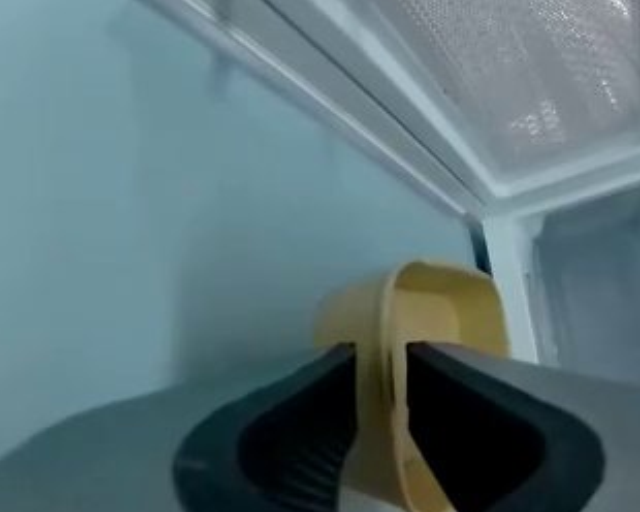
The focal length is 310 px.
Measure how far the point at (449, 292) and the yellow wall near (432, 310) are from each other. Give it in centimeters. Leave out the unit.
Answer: 1.8
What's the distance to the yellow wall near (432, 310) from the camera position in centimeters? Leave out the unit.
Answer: 19.7
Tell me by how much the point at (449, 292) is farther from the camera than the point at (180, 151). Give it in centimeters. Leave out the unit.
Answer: 8.1
